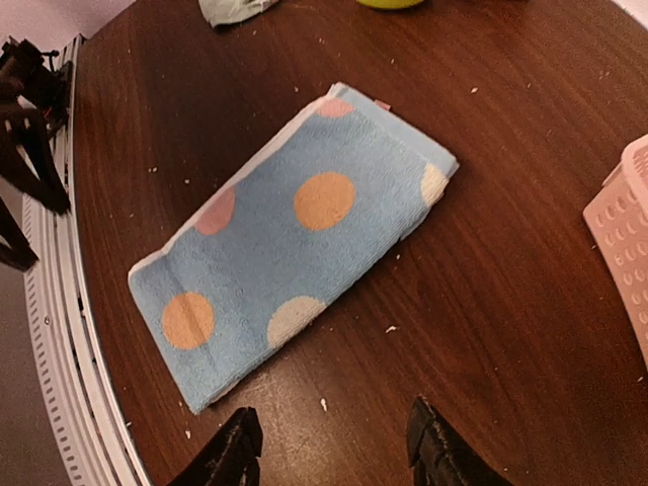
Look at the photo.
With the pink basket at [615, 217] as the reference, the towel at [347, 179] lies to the left in the picture.
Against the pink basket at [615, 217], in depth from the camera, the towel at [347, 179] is farther.
